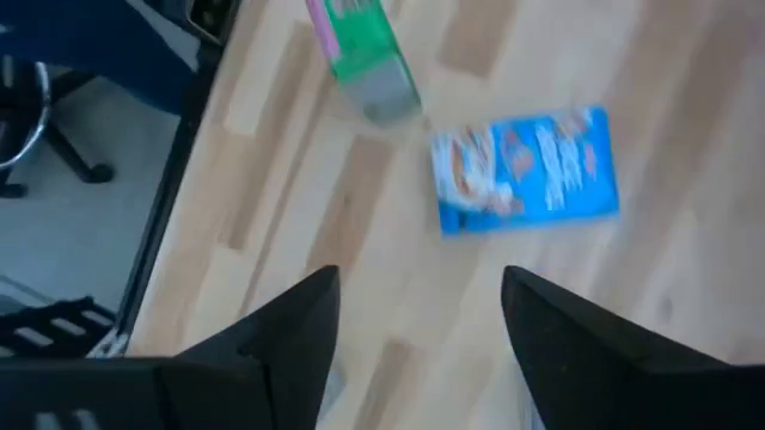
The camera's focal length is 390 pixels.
The green box seen at (359, 49) is at a depth of 8 inches.
Relative to the camera, the blue box seen at (526, 173) sits at a depth of 10 inches.
The off-center distance of the blue box seen at (526, 173) from the gripper centerline is 3 inches to the right.
The lateral correction needed for the green box seen at (359, 49) is to the left.
